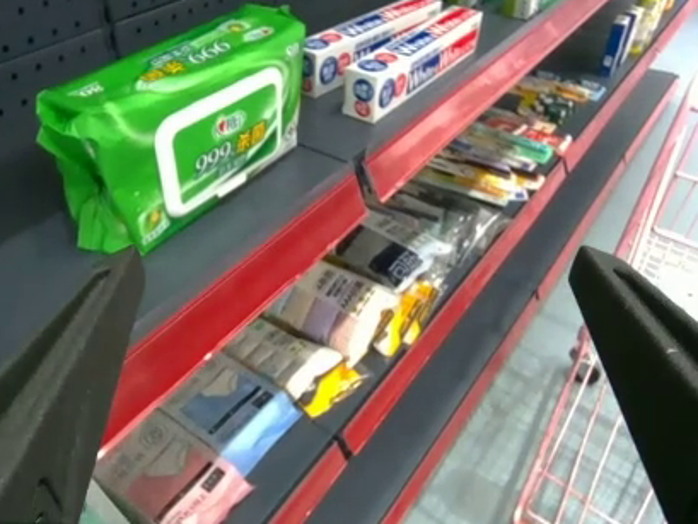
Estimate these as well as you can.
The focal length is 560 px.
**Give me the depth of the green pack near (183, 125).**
13.4 in, roughly.

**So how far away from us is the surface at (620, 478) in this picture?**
Estimated at 50.2 in.

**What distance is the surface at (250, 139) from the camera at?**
The depth is 15.7 in.

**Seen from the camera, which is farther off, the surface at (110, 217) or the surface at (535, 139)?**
The farther one is the surface at (535, 139).

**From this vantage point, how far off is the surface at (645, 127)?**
83.5 in or so.

